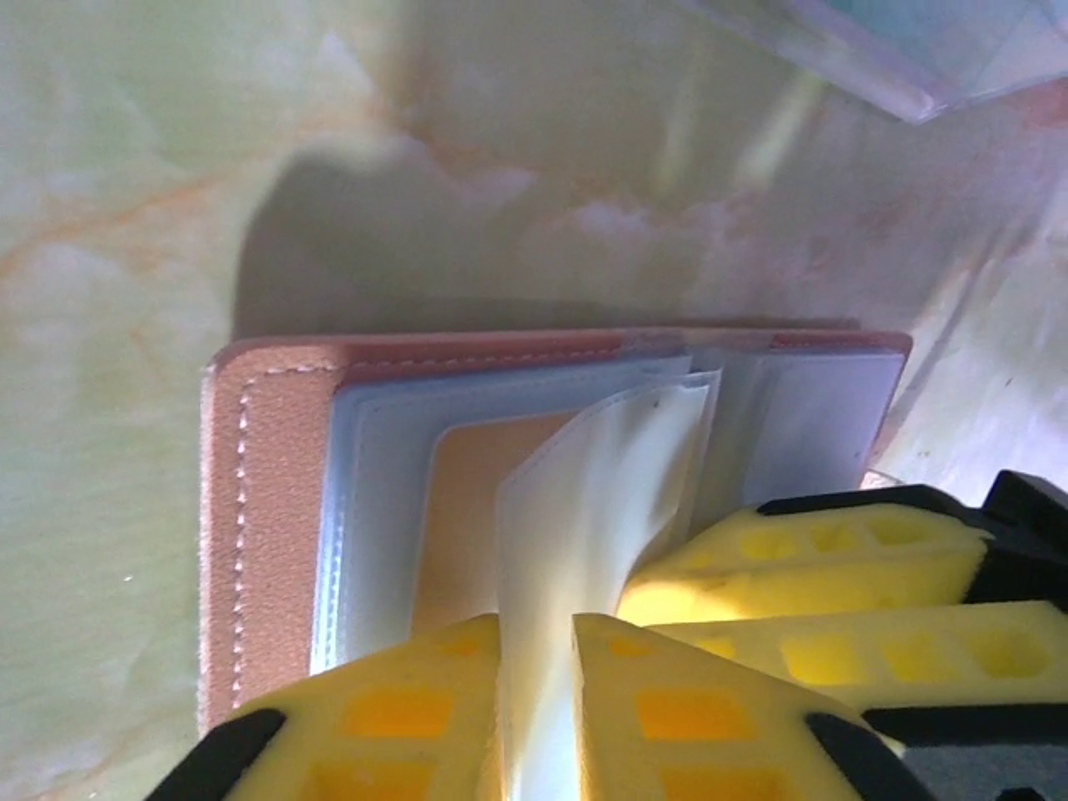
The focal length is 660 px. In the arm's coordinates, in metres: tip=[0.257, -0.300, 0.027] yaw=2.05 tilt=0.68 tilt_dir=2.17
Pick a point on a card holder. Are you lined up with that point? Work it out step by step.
Card holder: pixel (269, 503)
Where the gripper would land if lowered straight down: (532, 596)
Error right in the image ≈ -0.031 m
Error up in the image ≈ 0.024 m
Image right, in the arm's axes = (cos(yaw), sin(yaw)) = (cos(2.05), sin(2.05)) = (-0.461, 0.887)
Image up, in the arm's axes = (-sin(yaw), cos(yaw)) = (-0.887, -0.461)
Move = error right · image right + error up · image up = -0.031 · (-0.461, 0.887) + 0.024 · (-0.887, -0.461) = (-0.007, -0.039) m
New position = tip + move = (0.257, -0.300) + (-0.007, -0.039) = (0.250, -0.339) m
Length of the move = √((-0.007)² + (-0.039)²) = 0.040 m
Lined up (within 0.02 m)? 0.040 ≥ 0.02, so no
